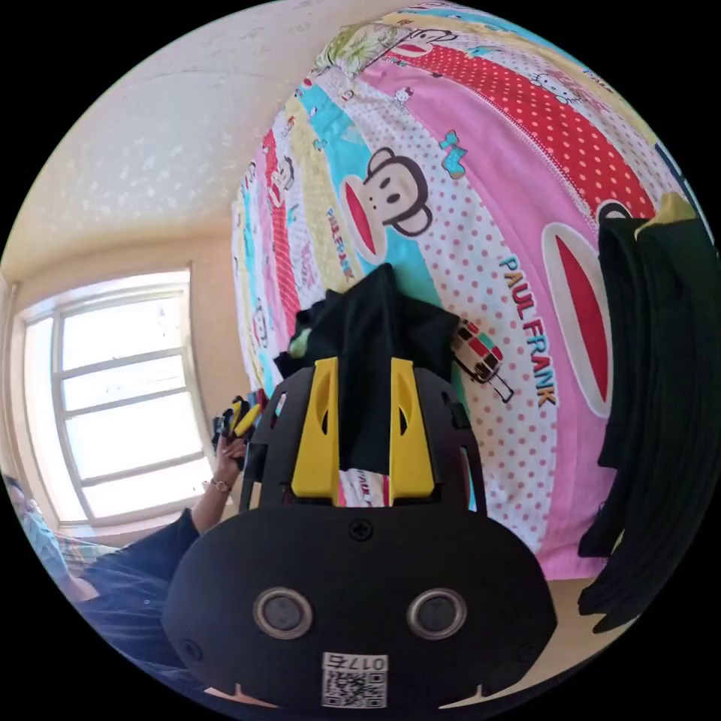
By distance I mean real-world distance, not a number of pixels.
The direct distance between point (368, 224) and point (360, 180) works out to 10.5 centimetres.
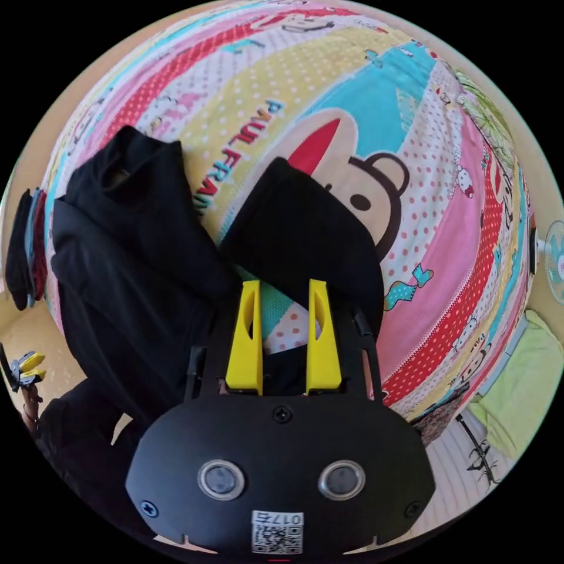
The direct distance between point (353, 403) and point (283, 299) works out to 15.2 centimetres.
